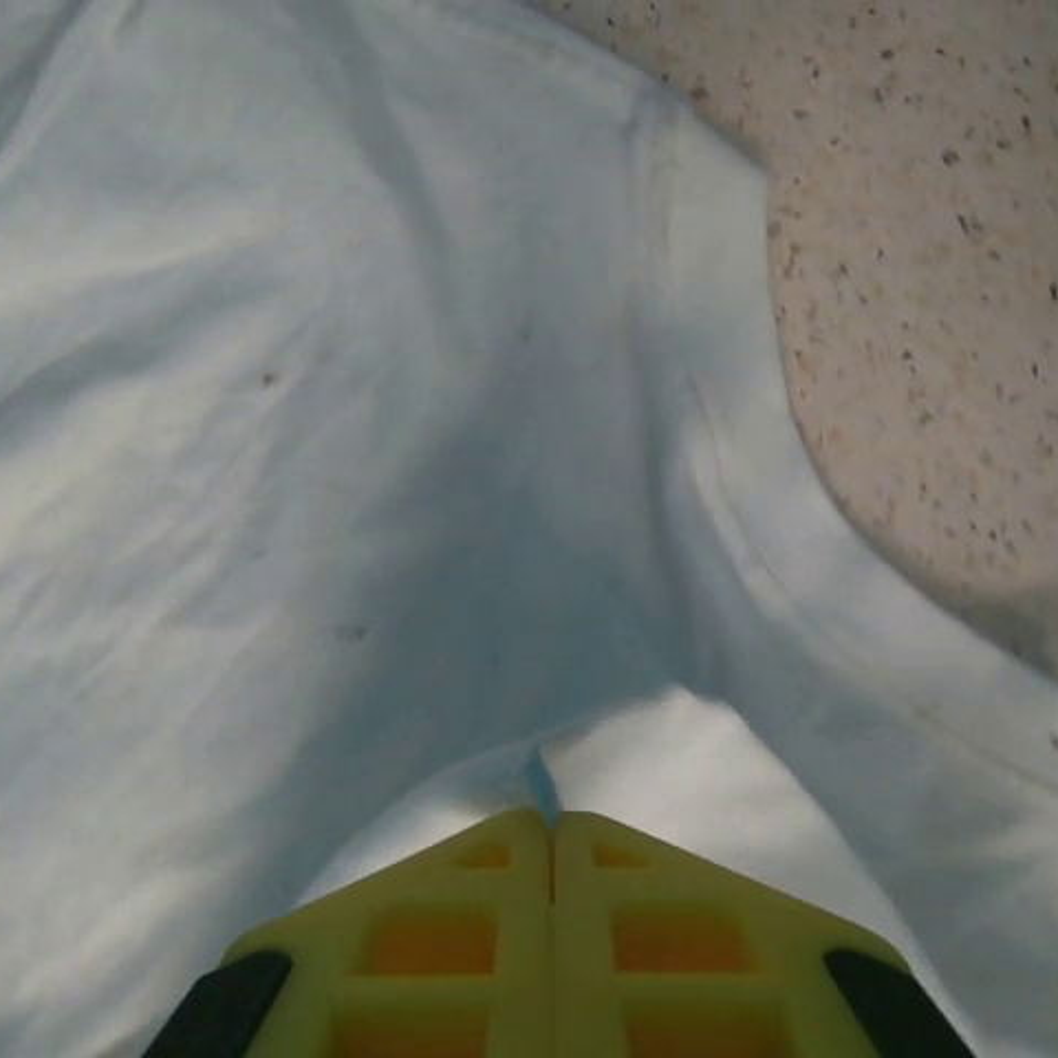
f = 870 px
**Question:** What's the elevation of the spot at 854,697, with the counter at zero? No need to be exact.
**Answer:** 0 cm

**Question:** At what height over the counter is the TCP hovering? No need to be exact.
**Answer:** 12 cm

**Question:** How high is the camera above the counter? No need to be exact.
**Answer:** 21 cm

